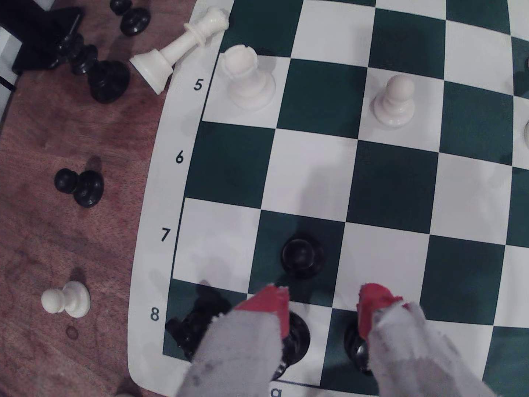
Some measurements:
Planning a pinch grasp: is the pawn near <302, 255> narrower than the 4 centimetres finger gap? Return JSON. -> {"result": true}
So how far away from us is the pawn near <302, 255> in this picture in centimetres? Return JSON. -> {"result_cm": 17.9}
